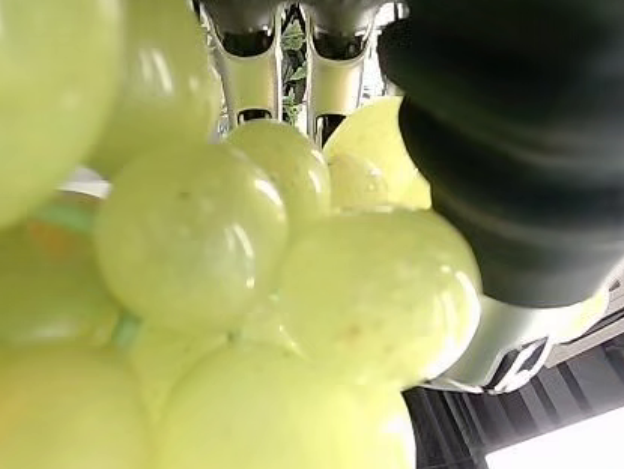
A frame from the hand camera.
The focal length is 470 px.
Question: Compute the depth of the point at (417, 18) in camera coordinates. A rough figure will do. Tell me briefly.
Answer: That's 7 centimetres.

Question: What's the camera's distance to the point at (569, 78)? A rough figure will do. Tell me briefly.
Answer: 6 centimetres, roughly.

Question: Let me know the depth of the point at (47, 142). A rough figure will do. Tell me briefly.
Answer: It's about 6 centimetres away.

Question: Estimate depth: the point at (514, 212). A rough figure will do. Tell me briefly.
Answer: Approximately 7 centimetres.

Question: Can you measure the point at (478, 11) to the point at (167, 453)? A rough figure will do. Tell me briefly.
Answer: ~7 centimetres

